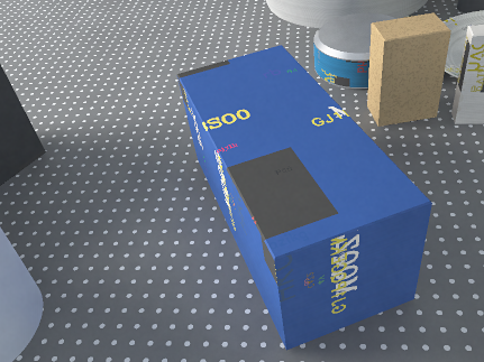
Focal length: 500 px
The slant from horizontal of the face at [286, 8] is 71 degrees.
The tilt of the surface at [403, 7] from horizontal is 71 degrees.
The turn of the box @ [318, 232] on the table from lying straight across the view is 71 degrees.
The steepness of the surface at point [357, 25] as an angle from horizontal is 0 degrees.
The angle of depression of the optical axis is 41 degrees.
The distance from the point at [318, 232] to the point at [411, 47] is 19.6 cm.
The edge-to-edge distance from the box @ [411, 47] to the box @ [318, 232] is 6.5 cm.
